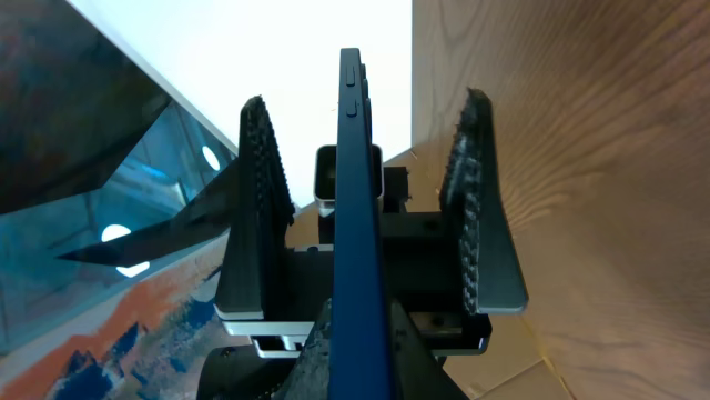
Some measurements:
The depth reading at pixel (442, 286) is 6.7 in.
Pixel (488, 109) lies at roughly 4.5 in from the camera.
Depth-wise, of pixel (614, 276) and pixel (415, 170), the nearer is pixel (614, 276).
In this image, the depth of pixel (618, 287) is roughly 16.0 in.
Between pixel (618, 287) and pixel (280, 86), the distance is 20.2 in.
